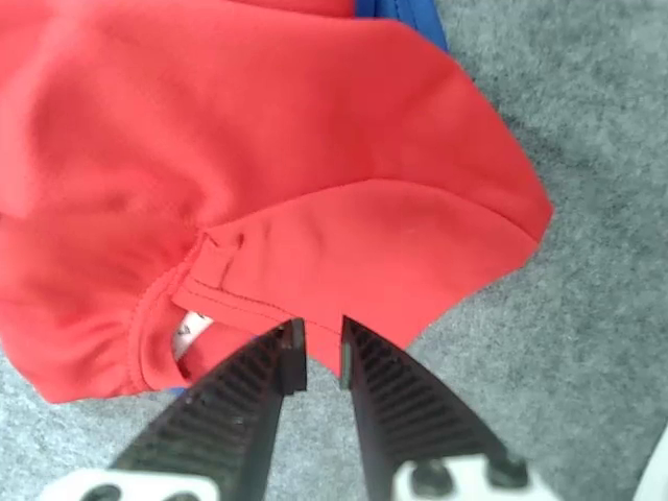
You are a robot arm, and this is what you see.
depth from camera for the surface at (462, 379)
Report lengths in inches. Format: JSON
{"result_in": 8.4}
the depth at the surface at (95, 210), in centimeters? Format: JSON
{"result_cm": 10.9}
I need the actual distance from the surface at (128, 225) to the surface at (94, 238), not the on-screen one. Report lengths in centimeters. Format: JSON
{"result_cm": 1.2}
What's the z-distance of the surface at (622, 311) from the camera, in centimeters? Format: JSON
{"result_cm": 20.6}
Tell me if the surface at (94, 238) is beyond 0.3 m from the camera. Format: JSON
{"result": false}
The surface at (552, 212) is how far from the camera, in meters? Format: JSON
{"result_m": 0.183}
